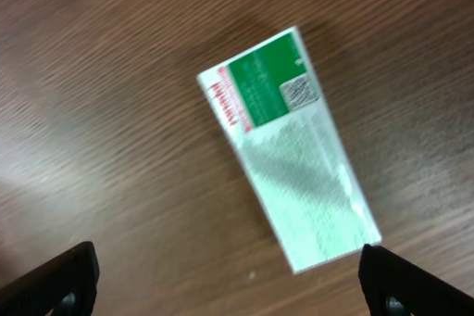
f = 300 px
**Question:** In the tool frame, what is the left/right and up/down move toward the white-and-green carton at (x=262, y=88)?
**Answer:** right by 1.2 cm, up by 3.7 cm

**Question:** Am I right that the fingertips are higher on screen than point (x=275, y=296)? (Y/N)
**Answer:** Y

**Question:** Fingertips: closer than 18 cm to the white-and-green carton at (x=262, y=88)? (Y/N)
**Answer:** Y

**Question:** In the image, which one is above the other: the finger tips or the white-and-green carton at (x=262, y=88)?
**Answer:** the white-and-green carton at (x=262, y=88)

